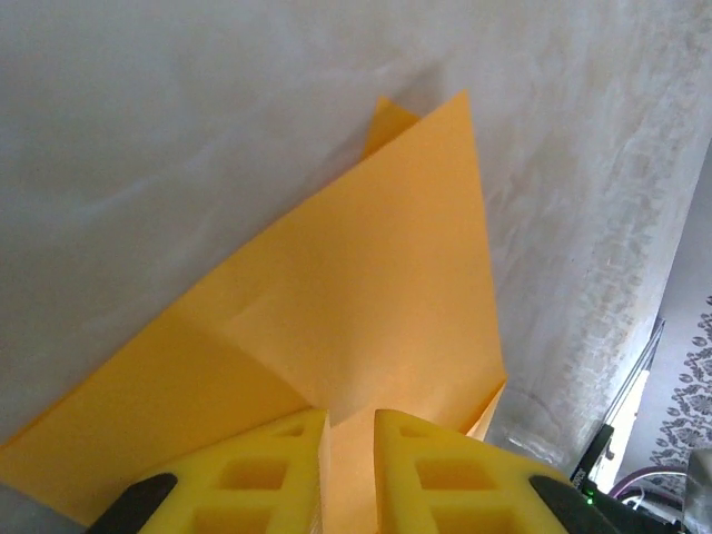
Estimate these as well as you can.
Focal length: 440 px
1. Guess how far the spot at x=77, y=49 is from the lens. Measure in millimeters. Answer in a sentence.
The estimated depth of the spot at x=77, y=49 from the camera is 46 millimeters.
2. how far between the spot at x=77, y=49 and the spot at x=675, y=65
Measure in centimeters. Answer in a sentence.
The actual distance between the spot at x=77, y=49 and the spot at x=675, y=65 is close to 29.5 centimeters.
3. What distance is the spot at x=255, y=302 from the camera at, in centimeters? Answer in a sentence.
In this image, the depth of the spot at x=255, y=302 is roughly 7.2 centimeters.
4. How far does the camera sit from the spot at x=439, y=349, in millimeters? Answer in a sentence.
Seen from the camera, the spot at x=439, y=349 lies at a depth of 125 millimeters.
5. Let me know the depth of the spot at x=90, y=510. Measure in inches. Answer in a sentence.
From the lens, the spot at x=90, y=510 is about 2.4 inches away.
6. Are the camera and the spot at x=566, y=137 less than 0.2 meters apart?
yes
